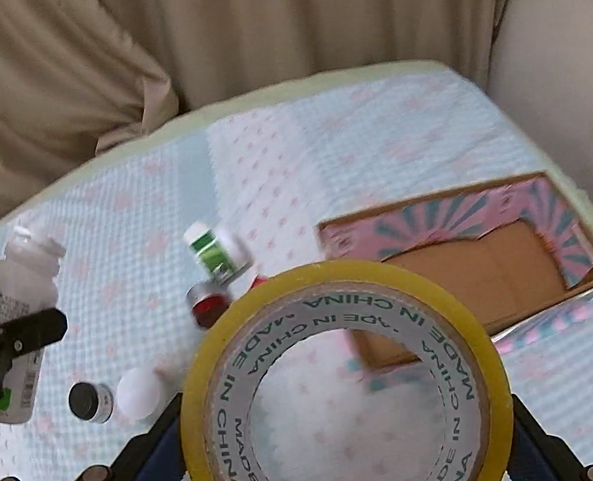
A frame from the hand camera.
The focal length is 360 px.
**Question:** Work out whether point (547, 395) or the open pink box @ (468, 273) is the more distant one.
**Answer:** open pink box @ (468, 273)

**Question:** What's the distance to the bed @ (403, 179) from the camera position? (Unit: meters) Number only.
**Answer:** 0.546

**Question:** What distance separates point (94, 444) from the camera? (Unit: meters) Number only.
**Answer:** 0.385

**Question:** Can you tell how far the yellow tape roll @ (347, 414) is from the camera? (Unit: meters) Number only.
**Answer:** 0.364

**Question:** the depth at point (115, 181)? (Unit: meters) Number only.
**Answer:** 0.699

